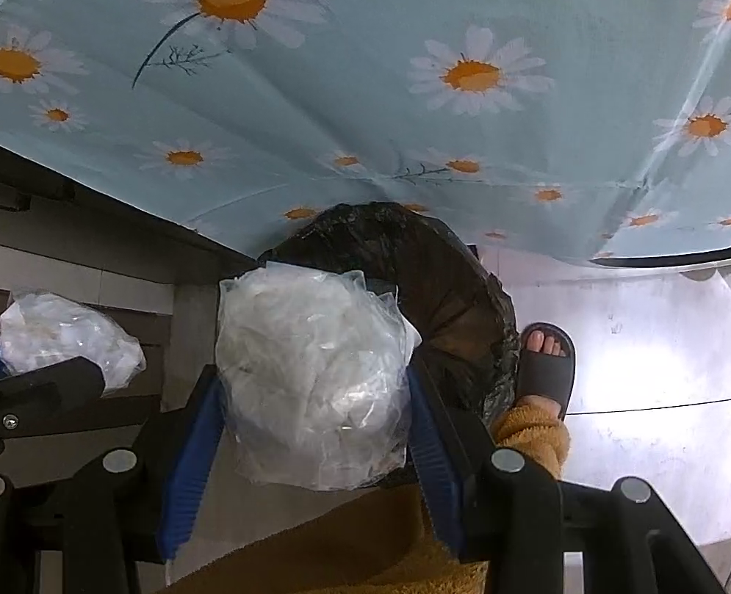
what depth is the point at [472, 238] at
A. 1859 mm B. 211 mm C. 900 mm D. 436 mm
D

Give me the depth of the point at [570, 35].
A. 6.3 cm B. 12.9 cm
B

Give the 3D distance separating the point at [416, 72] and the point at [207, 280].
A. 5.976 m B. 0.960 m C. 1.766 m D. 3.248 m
B

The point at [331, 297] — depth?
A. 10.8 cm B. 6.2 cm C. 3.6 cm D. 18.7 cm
A

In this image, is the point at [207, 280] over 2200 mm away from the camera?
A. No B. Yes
A

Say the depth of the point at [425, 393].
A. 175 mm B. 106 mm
B

